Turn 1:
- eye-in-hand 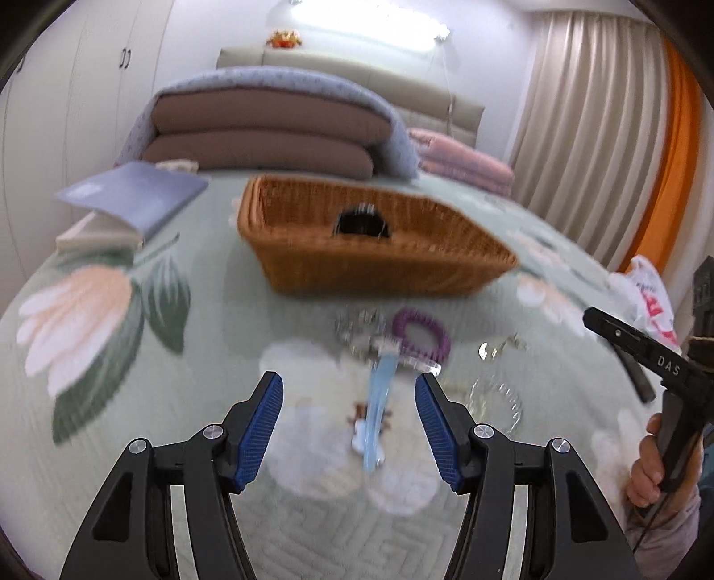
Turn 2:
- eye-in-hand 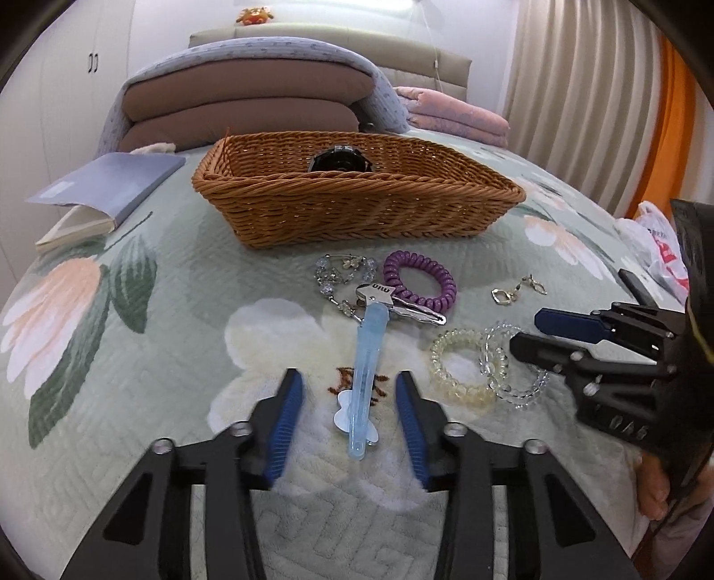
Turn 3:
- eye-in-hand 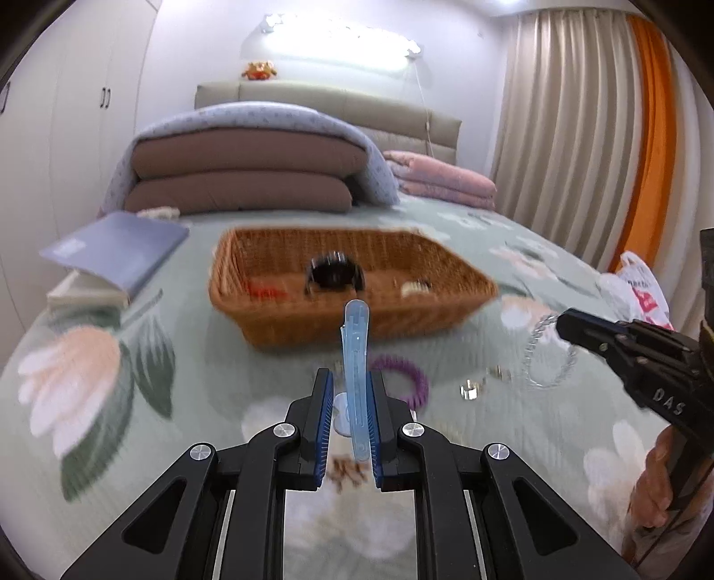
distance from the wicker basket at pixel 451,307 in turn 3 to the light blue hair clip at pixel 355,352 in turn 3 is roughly 15.7 cm
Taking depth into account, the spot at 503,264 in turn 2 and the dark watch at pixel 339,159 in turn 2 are 17.7 cm apart.
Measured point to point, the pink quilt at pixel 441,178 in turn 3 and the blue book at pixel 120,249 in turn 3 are 140.9 cm apart.
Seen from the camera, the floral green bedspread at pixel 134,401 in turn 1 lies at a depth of 12.3 cm.
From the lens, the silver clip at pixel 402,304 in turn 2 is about 16.4 cm away.
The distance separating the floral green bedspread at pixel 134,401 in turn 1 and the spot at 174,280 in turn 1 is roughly 12.9 cm.
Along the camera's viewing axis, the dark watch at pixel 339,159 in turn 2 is 21.9 cm out.
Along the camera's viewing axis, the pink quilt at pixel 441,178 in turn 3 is 128.5 cm out.
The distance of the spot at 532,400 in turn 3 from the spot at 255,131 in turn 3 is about 74.9 cm.
